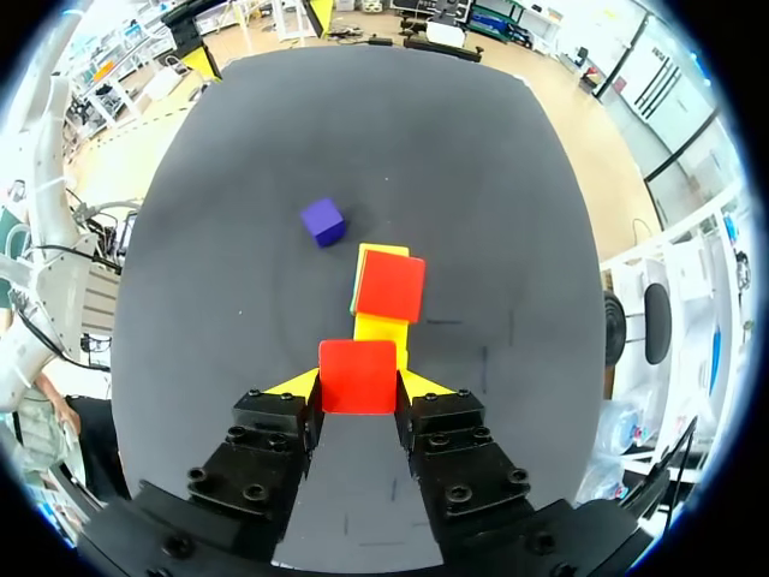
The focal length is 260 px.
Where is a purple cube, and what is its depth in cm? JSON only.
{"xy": [325, 221], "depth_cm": 21.9}
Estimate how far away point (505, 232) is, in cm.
25.5
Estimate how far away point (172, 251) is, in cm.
23.8
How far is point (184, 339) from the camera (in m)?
0.215
